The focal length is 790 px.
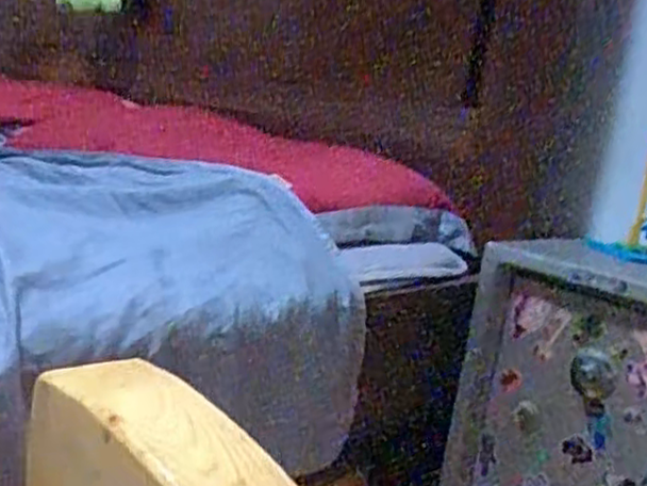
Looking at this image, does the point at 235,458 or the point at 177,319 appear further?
the point at 177,319

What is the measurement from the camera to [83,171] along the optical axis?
1.07m

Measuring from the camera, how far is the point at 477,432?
100.8 cm

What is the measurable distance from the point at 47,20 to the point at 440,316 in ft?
2.72

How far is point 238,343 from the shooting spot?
0.74 meters

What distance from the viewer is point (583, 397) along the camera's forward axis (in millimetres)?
930

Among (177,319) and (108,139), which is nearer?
(177,319)

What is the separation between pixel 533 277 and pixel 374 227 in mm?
201

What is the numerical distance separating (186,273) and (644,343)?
511 millimetres

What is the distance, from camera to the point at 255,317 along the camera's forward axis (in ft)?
2.48

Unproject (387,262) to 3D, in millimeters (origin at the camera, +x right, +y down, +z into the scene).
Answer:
(79, 24, 973)

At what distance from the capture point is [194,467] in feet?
1.29

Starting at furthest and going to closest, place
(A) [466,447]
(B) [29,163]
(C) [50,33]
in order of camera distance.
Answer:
(C) [50,33], (B) [29,163], (A) [466,447]

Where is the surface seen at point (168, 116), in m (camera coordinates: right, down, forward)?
(-0.275, -0.224, 1.387)

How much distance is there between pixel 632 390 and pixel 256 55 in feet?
1.98

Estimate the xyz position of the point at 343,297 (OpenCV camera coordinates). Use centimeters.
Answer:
(2.1, 5.9, 85.0)

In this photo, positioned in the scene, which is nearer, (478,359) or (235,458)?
(235,458)

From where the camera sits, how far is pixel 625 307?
89.0 centimetres

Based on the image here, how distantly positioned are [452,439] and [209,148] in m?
0.72

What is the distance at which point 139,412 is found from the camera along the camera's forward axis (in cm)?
42.5

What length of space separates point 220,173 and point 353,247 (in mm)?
184

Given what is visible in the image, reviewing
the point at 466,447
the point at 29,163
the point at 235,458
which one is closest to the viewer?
the point at 235,458

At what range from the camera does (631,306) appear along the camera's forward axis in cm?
88.5
